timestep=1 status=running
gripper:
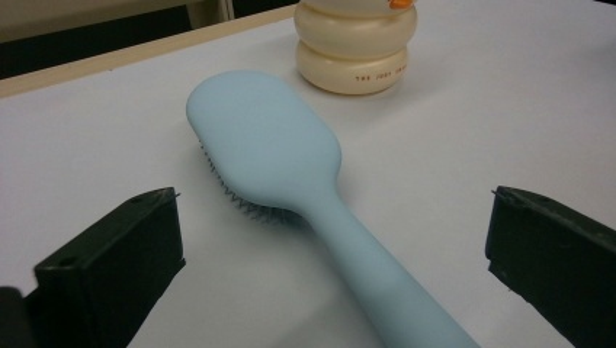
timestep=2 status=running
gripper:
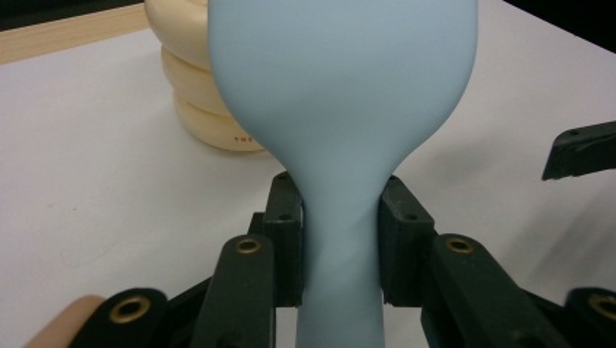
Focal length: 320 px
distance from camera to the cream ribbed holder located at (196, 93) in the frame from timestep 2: 19 centimetres.
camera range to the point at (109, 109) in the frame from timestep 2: 24 centimetres.
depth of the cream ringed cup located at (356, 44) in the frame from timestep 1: 24 centimetres.
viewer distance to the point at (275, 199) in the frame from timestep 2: 9 centimetres.
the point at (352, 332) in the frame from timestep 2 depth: 7 centimetres.
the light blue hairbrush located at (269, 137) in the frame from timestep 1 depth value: 18 centimetres.
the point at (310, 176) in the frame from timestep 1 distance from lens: 17 centimetres.
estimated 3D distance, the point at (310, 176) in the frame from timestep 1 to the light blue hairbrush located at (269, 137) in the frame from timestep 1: 3 centimetres.
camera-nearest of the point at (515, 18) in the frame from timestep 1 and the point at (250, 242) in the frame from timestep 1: The point at (250, 242) in the frame from timestep 1.
